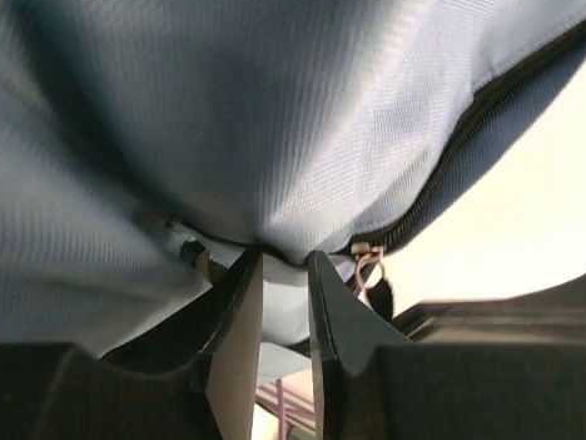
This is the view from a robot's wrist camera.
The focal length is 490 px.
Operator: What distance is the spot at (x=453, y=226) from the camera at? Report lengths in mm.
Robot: roughly 559 mm
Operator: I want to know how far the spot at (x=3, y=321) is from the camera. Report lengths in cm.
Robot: roughly 11 cm
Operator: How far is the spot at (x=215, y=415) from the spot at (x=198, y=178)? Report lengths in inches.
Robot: roughly 2 in
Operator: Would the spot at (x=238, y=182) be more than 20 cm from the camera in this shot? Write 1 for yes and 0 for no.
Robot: 0
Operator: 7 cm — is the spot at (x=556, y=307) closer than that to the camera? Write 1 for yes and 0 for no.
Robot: 0
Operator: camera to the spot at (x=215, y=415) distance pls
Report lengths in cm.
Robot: roughly 8 cm
